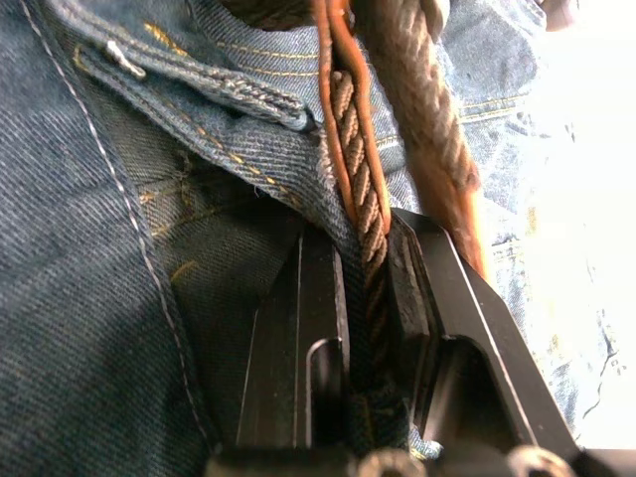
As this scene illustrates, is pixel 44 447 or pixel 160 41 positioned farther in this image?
pixel 160 41

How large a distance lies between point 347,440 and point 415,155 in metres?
0.054

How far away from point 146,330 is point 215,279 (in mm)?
19

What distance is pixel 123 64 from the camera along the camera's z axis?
0.080 meters

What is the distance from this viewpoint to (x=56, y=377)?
2.58 inches

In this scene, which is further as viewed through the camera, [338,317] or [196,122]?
[196,122]

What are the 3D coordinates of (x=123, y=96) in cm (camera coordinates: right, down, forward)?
(-4.2, -3.0, 8.3)

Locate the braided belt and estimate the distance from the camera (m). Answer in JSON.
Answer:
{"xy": [364, 215], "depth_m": 0.073}

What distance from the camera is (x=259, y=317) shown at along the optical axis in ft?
0.212

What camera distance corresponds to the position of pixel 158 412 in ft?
0.244

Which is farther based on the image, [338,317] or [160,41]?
[160,41]

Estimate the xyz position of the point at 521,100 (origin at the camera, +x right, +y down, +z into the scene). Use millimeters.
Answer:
(127, -85, 243)

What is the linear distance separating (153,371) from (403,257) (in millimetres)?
53

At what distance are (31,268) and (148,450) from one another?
0.128 ft

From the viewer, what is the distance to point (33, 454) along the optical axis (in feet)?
0.202

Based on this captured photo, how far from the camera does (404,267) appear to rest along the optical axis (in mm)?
69

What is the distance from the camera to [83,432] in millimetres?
66

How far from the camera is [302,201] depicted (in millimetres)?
80
